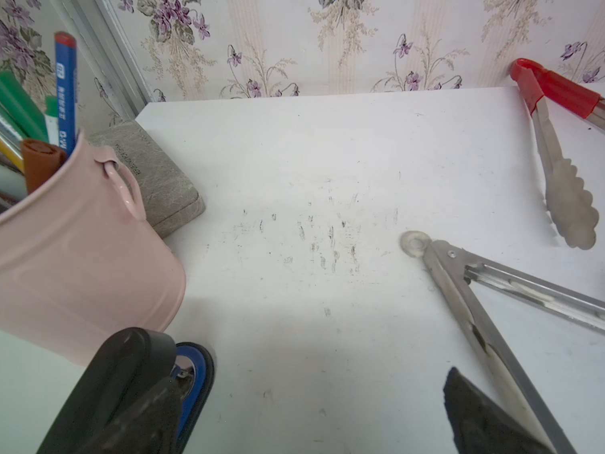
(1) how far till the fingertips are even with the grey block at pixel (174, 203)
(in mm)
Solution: 153mm
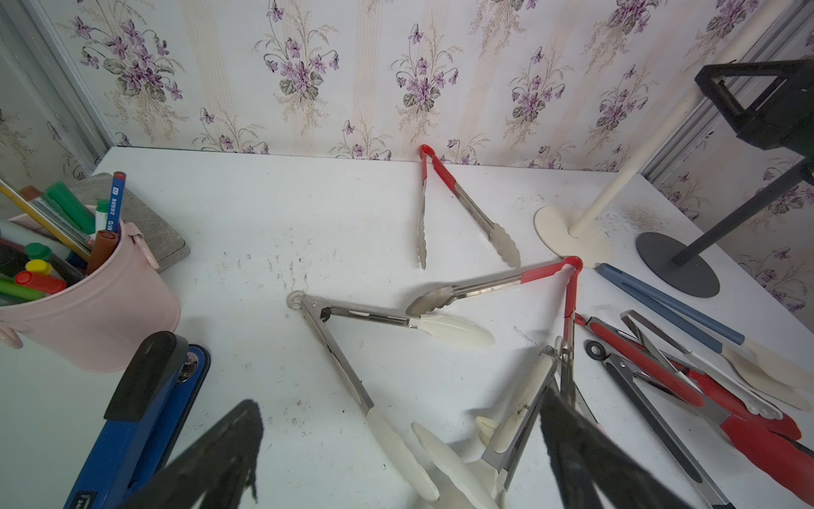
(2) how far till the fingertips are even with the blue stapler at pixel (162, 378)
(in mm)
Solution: 96mm
